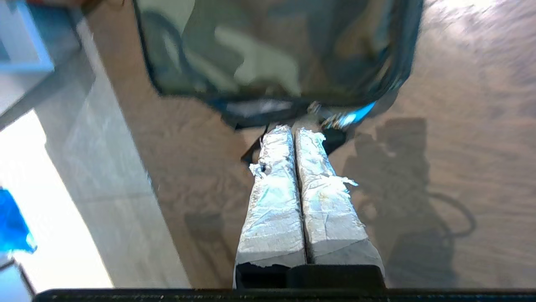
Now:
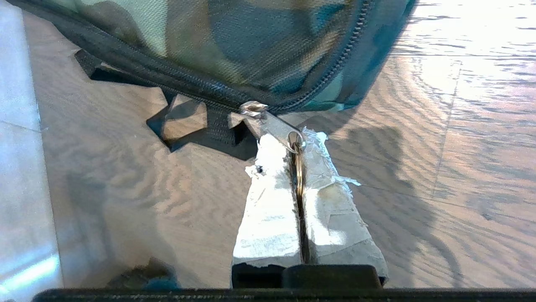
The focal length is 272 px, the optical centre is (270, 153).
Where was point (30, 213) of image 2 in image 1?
[159, 261]
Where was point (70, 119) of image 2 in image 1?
[177, 172]
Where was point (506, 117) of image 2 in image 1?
out of view
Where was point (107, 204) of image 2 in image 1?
[225, 227]
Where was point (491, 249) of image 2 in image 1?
out of view
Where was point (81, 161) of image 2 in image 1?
[194, 202]
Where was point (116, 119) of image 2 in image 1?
[216, 158]
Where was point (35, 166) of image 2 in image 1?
[155, 221]
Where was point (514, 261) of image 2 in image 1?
out of view
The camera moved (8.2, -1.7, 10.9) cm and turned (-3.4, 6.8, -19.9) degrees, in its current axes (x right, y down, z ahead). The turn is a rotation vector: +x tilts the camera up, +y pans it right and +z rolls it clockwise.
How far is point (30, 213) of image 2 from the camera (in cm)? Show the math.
Same point in image 1: (159, 261)
Lens distortion: small
With the camera's turn undone = (159, 261) rotated by (3.4, -6.8, 19.9) degrees = (93, 198)
Shift in x = 93 - 30 = 63 px
Pixels from centre = 93 - 270 = -177 px
Depth = (focal length · move right - pixels from centre · move ahead) / shift = (272 · 8.2 - (-177) · 10.9) / 63 = (2230.4 - (-1929.3)) / 63 = 4159.7 / 63 = 66.0 cm
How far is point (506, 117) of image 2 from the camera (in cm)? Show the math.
Same point in image 1: out of view, so can't triangulate
Depth ≈ 21.4 cm
